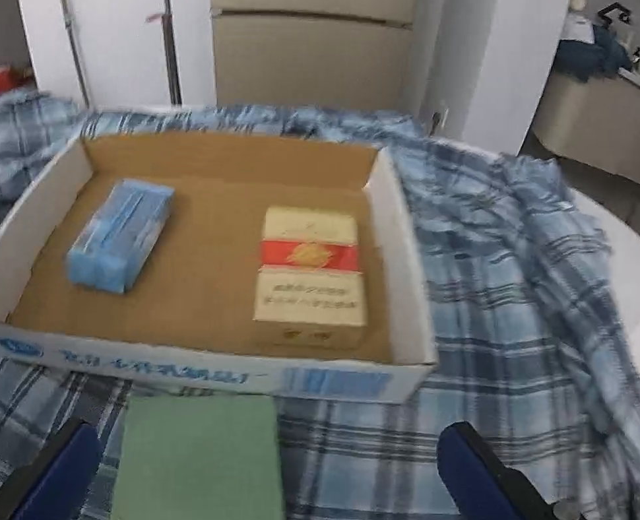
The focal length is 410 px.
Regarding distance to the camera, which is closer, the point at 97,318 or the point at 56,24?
the point at 97,318

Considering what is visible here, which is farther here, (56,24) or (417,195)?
(56,24)

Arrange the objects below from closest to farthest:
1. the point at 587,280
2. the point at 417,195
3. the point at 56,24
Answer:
the point at 587,280
the point at 417,195
the point at 56,24

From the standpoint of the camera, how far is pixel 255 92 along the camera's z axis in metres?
1.062

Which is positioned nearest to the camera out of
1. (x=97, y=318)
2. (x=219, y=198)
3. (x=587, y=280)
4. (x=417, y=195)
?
(x=97, y=318)

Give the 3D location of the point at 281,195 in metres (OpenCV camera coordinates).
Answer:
(-0.028, -0.048, 0.299)

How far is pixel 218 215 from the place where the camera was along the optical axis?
27.4cm

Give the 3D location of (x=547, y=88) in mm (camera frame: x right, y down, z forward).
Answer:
(803, -607, 1159)

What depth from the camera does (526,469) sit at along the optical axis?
0.570 ft

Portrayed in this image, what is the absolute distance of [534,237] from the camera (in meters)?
0.261

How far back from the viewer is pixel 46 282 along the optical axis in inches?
8.42

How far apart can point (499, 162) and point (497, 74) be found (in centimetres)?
99.2

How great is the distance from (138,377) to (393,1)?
3.438 ft

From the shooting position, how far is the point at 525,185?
0.294m

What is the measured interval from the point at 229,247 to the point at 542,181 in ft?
0.993

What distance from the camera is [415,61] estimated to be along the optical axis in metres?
1.474

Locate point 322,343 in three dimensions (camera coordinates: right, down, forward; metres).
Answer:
(0.002, 0.043, 0.207)

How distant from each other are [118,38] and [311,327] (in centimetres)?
165.6

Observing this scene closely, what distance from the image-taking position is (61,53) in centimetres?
129.9

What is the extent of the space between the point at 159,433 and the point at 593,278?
0.274 m

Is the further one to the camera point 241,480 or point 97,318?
point 97,318

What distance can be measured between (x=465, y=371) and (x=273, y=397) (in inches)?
4.30

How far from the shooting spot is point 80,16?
1.211m
